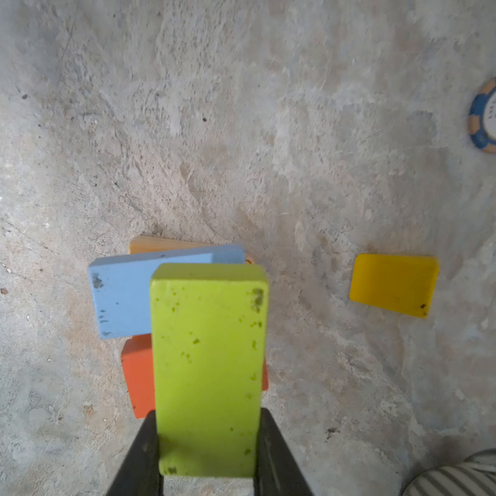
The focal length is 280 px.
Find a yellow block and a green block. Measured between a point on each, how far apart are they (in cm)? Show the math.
Yellow block: pixel (393, 283), depth ≈ 16.5 cm
Green block: pixel (208, 298), depth ≈ 6.8 cm
Gap in the image plane ≈ 10.9 cm
Depth gap = 16.5 − 6.8 = 9.7 cm
Straight-line distance = √(gap in the image plane² + depth gap²) = √(10.9² + 9.7²) = 14.6 cm
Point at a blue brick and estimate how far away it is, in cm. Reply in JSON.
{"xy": [120, 276], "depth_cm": 10.6}
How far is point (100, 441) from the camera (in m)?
0.190
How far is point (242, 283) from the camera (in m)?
0.066
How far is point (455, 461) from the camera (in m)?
0.225
